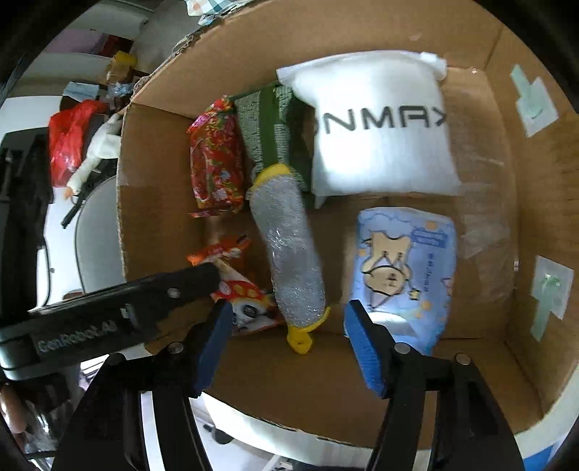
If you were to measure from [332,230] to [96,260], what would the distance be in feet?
1.11

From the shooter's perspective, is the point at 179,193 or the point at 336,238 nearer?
the point at 336,238

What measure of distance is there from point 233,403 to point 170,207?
0.18 meters

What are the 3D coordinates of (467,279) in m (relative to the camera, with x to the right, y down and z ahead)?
(0.128, 0.023, 0.116)

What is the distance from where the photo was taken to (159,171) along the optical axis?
0.585 feet

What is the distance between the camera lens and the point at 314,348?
6.74 inches

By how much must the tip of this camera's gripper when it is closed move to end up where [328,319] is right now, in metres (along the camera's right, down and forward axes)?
(0.034, 0.024, 0.047)

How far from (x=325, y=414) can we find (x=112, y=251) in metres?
0.35

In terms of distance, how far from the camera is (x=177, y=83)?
5.25 inches

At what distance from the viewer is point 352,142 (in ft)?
0.32

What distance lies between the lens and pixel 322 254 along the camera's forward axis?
0.550 ft

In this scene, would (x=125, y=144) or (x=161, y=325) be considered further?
(x=161, y=325)

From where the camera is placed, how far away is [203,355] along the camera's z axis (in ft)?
0.24

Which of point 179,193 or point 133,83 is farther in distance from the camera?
point 133,83

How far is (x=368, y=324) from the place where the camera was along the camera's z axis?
92 millimetres

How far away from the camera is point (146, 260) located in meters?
0.17

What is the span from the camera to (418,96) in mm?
75

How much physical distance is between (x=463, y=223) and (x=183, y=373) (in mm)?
175

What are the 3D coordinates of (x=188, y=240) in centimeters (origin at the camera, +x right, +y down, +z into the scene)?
(-9.9, -0.7, 21.3)

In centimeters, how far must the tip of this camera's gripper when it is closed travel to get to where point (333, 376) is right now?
6.5

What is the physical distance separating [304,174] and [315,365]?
13.7 cm

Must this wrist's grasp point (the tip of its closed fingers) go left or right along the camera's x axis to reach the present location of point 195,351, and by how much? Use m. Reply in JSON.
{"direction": "left", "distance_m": 0.036}

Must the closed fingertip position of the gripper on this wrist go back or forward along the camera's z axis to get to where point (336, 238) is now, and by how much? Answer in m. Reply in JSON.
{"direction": "forward", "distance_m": 0.031}

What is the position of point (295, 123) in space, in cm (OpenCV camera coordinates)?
(0.6, -8.1, 13.1)

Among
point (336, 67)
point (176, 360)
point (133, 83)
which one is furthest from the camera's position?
point (133, 83)

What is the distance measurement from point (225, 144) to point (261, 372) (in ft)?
0.58

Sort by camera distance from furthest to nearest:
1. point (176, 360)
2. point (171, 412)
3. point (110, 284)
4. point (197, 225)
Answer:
point (110, 284) > point (197, 225) > point (176, 360) > point (171, 412)
